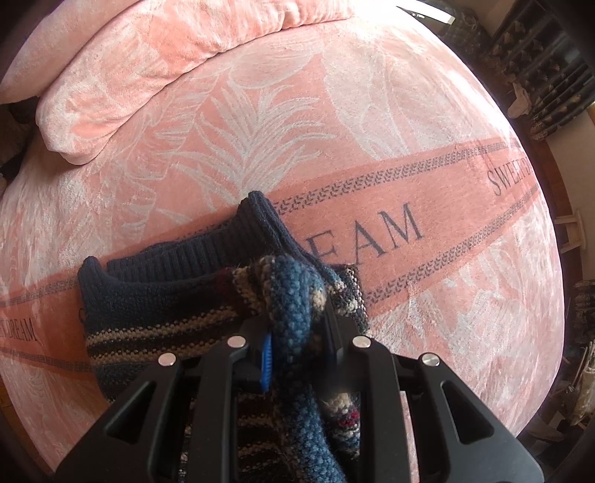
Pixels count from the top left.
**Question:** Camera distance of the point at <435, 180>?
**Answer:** 0.232 m

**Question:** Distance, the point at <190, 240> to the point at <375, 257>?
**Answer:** 0.167 m

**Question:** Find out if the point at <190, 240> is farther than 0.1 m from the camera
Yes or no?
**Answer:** yes

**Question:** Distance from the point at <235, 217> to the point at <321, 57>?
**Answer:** 0.285 m

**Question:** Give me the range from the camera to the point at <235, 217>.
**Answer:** 0.188 m

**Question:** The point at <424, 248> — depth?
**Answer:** 0.212 m

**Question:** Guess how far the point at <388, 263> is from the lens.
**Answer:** 0.205 m

